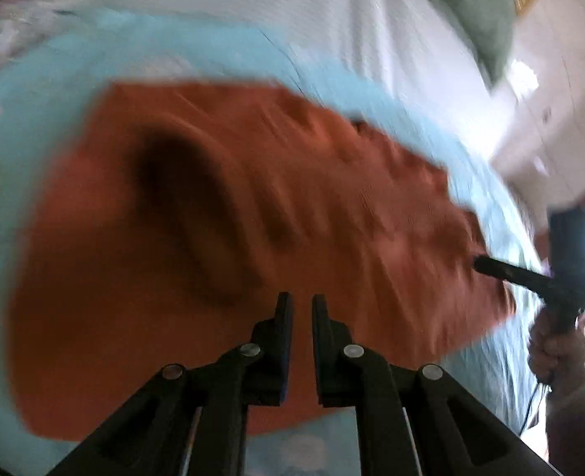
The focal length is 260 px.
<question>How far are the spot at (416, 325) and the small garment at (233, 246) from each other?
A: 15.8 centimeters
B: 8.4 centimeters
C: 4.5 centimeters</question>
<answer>A</answer>
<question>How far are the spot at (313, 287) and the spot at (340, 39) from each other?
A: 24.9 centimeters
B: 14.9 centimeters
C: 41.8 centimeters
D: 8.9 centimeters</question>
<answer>C</answer>
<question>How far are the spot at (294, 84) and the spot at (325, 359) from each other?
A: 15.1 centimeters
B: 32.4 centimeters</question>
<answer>B</answer>
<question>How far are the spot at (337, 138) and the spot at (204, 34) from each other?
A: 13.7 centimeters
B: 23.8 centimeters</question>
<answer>B</answer>
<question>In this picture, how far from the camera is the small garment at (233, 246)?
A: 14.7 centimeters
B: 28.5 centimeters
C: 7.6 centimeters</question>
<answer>A</answer>
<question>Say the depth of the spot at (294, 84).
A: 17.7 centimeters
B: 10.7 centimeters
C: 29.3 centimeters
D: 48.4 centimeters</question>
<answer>C</answer>
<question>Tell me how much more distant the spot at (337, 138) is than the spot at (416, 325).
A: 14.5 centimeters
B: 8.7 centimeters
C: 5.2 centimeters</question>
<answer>B</answer>
